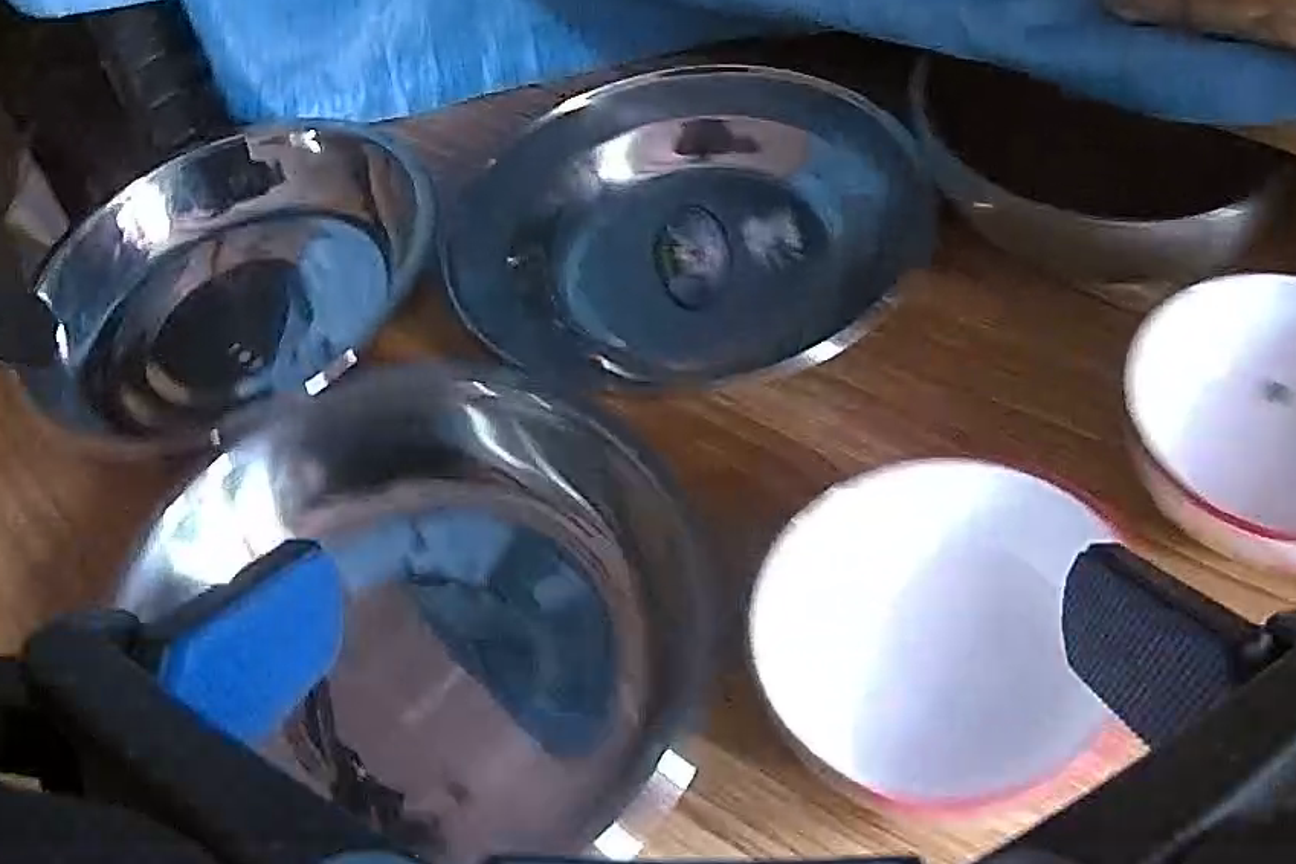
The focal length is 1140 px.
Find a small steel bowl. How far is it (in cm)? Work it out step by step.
Position in the image: (683, 228)
Edge pixels: (448, 235), (933, 219)
Size in the image = sqrt((933 - 448)**2 + (235 - 219)**2) = 485 px
True size ~ 17.2 cm
Distance from the camera = focal length * true size / size in the image = 1140 * 17.2 / 485 = 40.4 cm
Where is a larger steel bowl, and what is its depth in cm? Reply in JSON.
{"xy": [521, 669], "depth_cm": 28.6}
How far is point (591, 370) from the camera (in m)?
0.36
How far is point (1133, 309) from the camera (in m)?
0.36
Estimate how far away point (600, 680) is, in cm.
27.3
